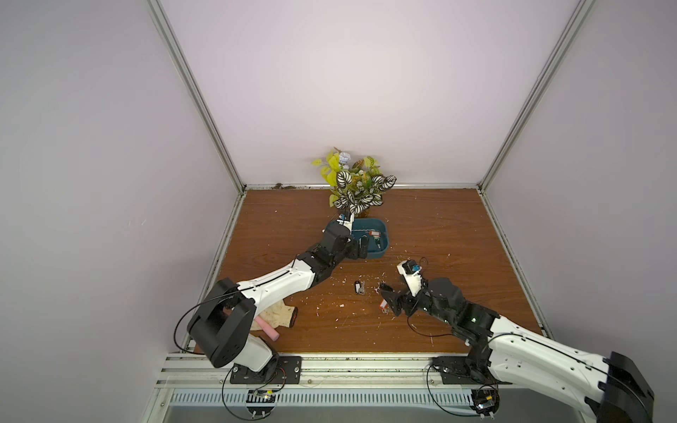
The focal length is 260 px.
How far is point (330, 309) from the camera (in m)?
0.87
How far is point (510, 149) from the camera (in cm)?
106.4
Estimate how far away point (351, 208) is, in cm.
88.4
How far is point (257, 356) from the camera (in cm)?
60.4
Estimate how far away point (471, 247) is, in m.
1.03
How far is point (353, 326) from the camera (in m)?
0.83
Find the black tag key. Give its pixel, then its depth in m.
(359, 287), 0.914 m
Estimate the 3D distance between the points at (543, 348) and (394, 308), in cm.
32.3
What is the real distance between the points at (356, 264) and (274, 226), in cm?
40.8
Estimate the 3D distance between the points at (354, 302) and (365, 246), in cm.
23.7
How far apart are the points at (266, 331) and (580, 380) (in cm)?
76.4
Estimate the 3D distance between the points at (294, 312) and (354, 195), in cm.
44.6
